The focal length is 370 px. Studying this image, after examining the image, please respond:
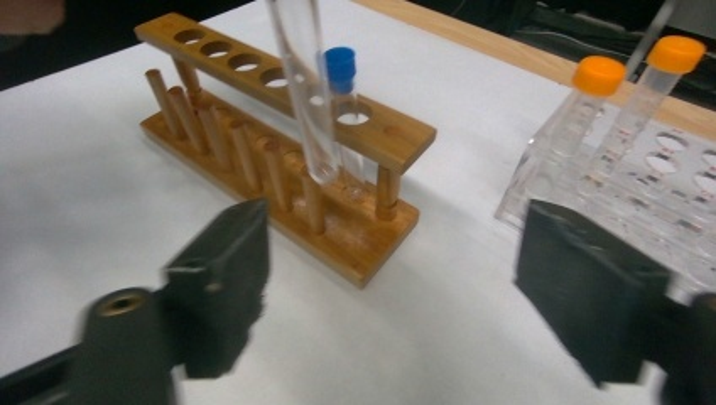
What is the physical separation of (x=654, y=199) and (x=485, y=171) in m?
0.123

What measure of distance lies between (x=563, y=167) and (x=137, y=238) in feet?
0.918

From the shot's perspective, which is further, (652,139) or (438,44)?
(438,44)

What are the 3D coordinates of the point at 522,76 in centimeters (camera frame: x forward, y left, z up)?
(39.2, -17.7, 13.4)

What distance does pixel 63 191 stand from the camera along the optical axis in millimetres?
284

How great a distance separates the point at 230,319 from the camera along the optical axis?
0.070 metres

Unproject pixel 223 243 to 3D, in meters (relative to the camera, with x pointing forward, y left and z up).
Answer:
(0.072, 0.026, -0.008)

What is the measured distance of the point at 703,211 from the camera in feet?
0.611

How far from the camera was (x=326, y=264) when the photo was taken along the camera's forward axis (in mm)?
239

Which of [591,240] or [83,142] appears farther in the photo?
[83,142]

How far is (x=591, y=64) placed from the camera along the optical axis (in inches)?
7.02

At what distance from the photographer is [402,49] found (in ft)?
1.400

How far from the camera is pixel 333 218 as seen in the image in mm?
249

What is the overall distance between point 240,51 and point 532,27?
6.312 ft

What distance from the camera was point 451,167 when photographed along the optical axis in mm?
303

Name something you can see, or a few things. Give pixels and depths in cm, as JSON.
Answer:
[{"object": "wooden rack", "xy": [279, 161], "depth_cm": 21.8}]

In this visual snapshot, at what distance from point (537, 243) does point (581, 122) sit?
5.98 inches
